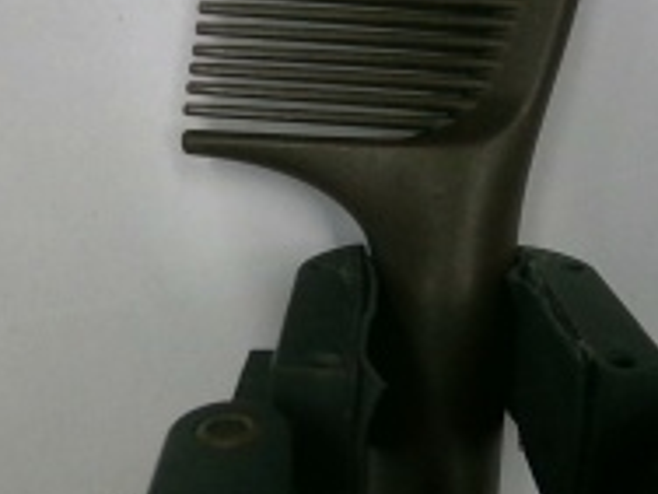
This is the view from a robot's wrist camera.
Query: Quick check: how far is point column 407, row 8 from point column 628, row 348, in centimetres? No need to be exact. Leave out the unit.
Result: 4
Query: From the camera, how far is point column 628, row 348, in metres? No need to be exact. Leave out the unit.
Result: 0.07
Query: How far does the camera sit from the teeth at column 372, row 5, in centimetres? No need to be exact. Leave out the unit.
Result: 9
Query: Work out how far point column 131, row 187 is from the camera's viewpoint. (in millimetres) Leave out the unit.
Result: 109
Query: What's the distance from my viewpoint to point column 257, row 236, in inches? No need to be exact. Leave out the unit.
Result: 4
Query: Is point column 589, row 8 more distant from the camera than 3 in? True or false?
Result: true
